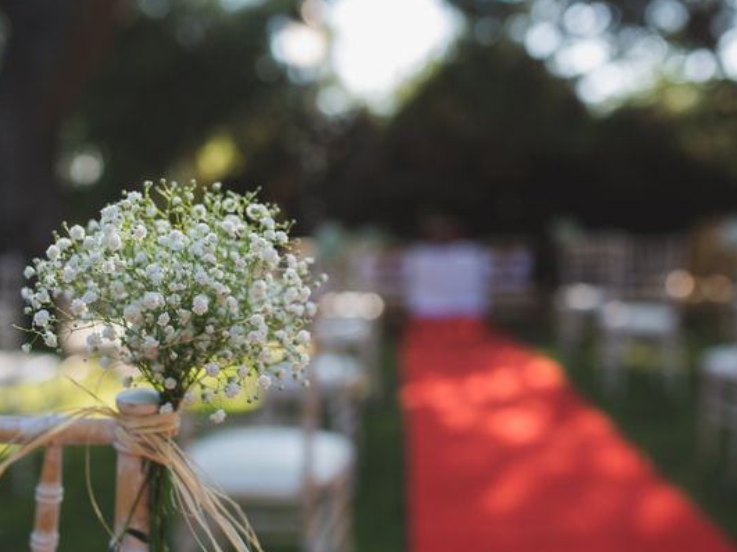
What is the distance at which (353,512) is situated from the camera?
3.50 meters

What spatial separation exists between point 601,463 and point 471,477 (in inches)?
29.6

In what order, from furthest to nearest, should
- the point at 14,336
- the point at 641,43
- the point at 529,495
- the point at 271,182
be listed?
the point at 271,182 → the point at 641,43 → the point at 14,336 → the point at 529,495

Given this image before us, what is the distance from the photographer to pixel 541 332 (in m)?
8.95

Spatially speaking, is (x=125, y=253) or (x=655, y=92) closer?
(x=125, y=253)

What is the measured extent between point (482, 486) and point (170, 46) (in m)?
8.73

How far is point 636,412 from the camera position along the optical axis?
5218mm

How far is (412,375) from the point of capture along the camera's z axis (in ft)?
21.1

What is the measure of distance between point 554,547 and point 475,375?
3.34 metres

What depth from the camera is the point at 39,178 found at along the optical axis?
26.0ft

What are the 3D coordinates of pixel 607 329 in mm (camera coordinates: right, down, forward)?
(1722, 386, 5893)

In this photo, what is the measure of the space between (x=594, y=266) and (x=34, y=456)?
504 cm

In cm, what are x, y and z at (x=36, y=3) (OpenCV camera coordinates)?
(-305, -251, 743)

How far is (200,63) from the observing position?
435 inches

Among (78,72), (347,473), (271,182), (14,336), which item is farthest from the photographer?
(271,182)

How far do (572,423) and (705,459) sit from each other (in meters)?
0.86

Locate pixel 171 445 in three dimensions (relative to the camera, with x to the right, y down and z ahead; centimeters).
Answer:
(-25, 21, 100)

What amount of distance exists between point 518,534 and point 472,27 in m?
8.05

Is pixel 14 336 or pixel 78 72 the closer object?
pixel 14 336

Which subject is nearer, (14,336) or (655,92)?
(14,336)

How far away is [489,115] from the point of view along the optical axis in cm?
1018

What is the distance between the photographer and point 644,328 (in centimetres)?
564

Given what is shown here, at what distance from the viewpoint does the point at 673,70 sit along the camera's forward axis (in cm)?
1329
